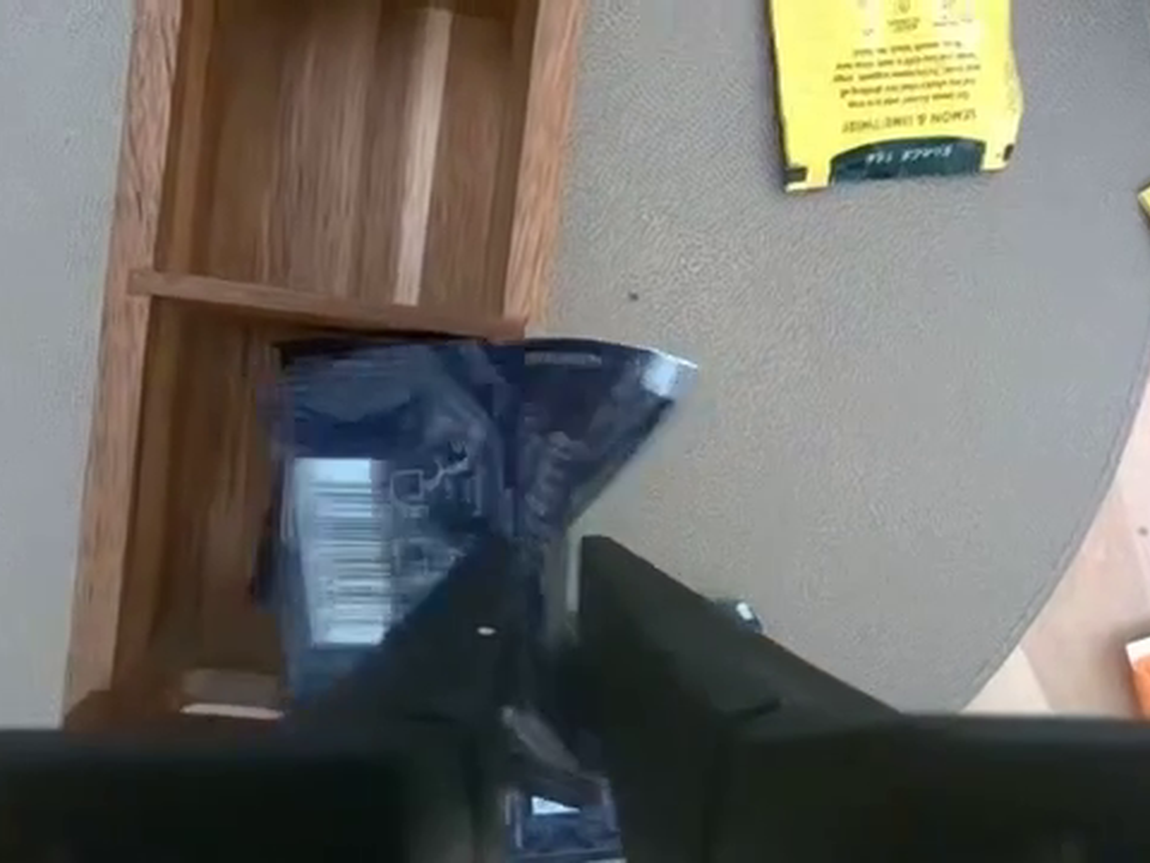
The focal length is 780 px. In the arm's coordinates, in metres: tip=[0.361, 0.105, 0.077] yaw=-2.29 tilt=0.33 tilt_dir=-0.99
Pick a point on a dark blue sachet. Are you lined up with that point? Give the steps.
Dark blue sachet: at (437, 490)
Where the gripper would land: (491, 495)
Error right in the image ≈ -0.016 m
Error up in the image ≈ 0.010 m
Image right, in the arm's axes = (cos(yaw), sin(yaw)) = (cos(-2.29), sin(-2.29)) = (-0.659, -0.752)
Image up, in the arm's axes = (-sin(yaw), cos(yaw)) = (0.752, -0.659)
Move = error right * image right + error up * image up = -0.016 * (-0.659, -0.752) + 0.010 * (0.752, -0.659) = (0.018, 0.005) m
Goal = tip + move = (0.361, 0.105) + (0.018, 0.005) = (0.379, 0.110) m
Length of the move = sqrt(0.018^2 + 0.005^2) = 0.019 m
Lined up (within 0.02 m)? 0.019 < 0.02, so yes
